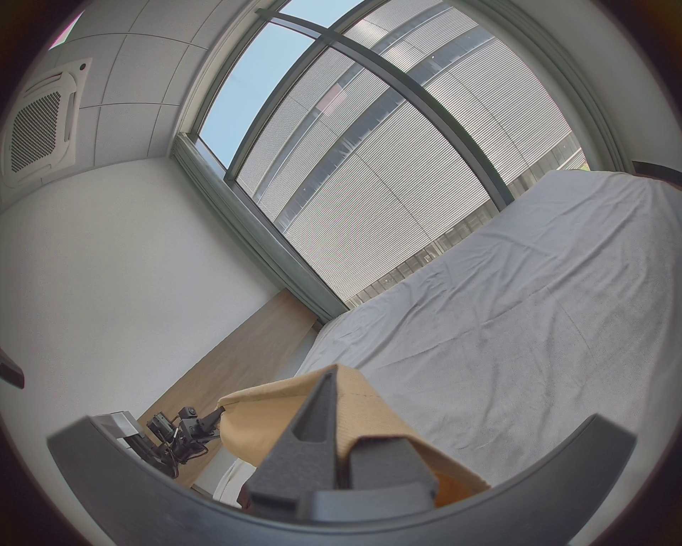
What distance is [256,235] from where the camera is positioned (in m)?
1.39

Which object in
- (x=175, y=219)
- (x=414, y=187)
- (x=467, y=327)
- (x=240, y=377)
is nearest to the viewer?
(x=467, y=327)

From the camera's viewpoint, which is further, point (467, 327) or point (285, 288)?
point (285, 288)

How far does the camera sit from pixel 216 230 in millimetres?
1450

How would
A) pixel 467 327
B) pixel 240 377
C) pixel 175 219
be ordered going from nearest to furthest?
pixel 467 327 < pixel 240 377 < pixel 175 219

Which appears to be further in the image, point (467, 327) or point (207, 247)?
point (207, 247)

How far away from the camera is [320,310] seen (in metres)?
1.53

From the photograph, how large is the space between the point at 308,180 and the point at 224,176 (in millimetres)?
910

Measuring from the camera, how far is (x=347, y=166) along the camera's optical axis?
3.758 feet

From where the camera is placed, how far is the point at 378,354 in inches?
27.21

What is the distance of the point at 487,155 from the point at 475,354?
40.98 inches

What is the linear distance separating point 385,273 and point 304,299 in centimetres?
69.4

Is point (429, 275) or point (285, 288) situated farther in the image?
point (285, 288)

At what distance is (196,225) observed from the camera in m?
1.32

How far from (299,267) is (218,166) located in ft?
4.46

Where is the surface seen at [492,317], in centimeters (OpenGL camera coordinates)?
(41.8, -12.2, -41.2)

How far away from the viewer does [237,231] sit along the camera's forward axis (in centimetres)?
144.9

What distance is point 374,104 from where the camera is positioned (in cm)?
91.7

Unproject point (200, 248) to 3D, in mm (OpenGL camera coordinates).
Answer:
(-1121, 196, -1250)

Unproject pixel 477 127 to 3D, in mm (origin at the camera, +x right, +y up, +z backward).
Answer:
(761, 808, -697)

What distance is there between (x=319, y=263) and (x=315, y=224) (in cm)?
31.6

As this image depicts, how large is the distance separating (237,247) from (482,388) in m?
1.81

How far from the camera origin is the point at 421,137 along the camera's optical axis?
91.9 centimetres
